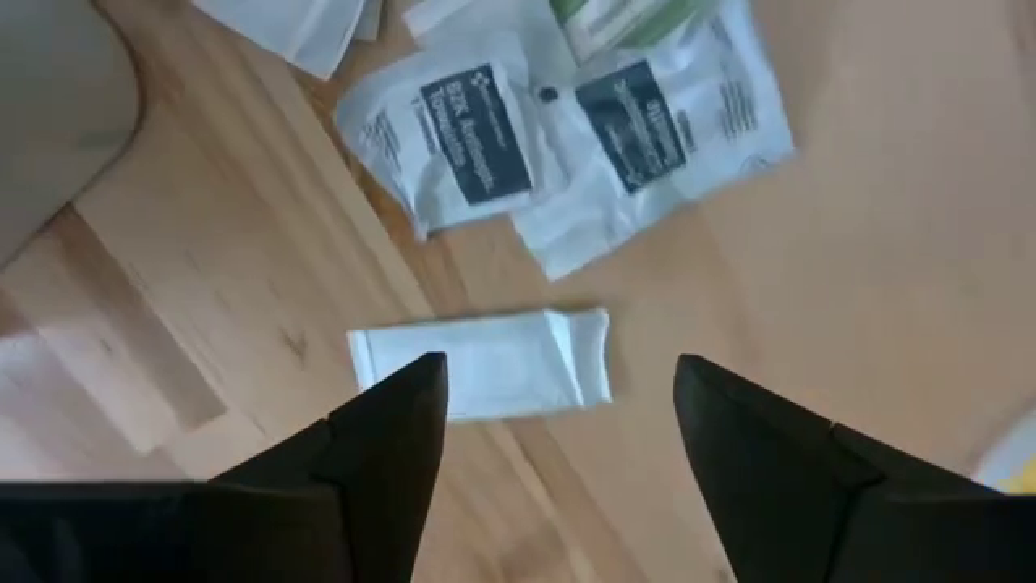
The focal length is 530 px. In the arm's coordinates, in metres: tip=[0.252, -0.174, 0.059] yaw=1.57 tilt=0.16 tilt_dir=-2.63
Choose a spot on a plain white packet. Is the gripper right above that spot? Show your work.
Plain white packet: pixel (483, 363)
Where the gripper would land: (570, 319)
Error right in the image: about -0.028 m
Error up in the image: about -0.016 m
Image right, in the arm's axes = (cos(yaw), sin(yaw)) = (cos(1.57), sin(1.57)) = (0.001, 1.000)
Image up, in the arm's axes = (-sin(yaw), cos(yaw)) = (-1.000, 0.001)
Move = error right * image right + error up * image up = -0.028 * (0.001, 1.000) + (-0.016) * (-1.000, 0.001) = (0.016, -0.028) m
Target = tip + move = (0.252, -0.174) + (0.016, -0.028) = (0.268, -0.202) m
Length of the move = sqrt(0.016^2 + (-0.028)^2) = 0.032 m
Lined up (within 0.02 m)? 0.032 >= 0.02, so no
